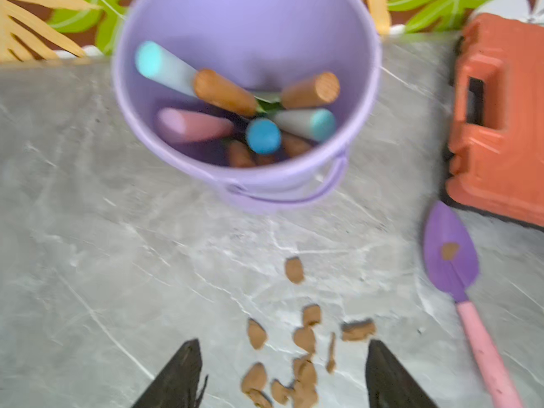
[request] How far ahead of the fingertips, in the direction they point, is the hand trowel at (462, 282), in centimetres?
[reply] 19.8
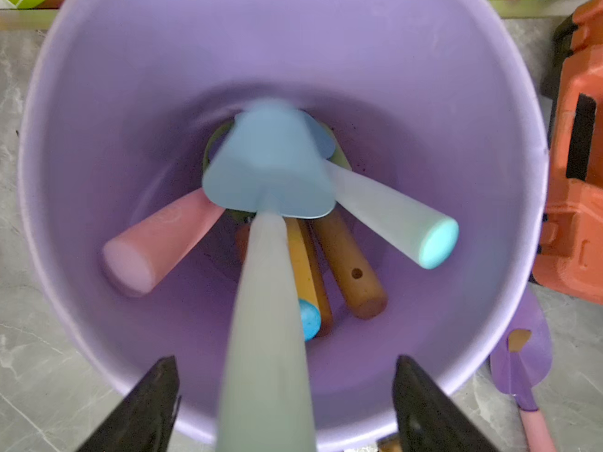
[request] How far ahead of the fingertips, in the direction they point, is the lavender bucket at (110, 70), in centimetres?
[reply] 8.3
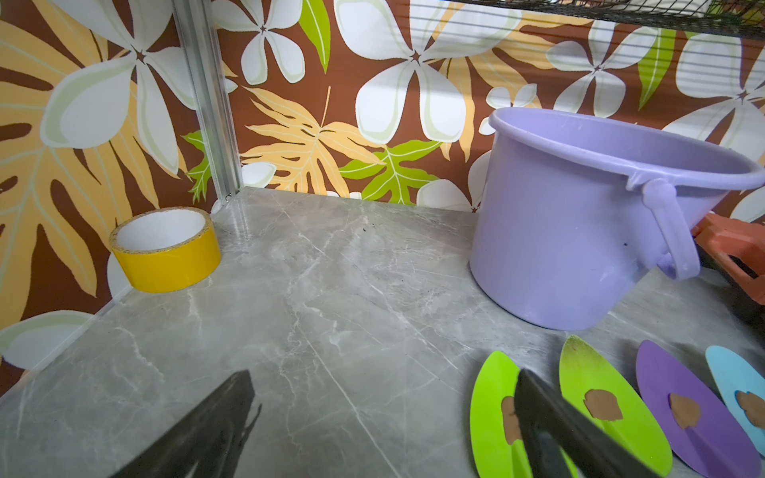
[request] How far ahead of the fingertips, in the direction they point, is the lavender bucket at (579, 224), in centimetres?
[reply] 13.3
